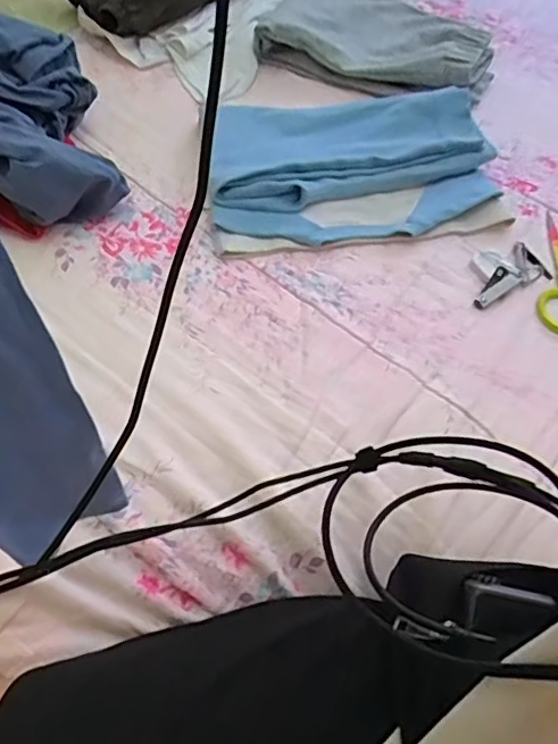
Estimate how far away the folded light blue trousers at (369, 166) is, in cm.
73.6
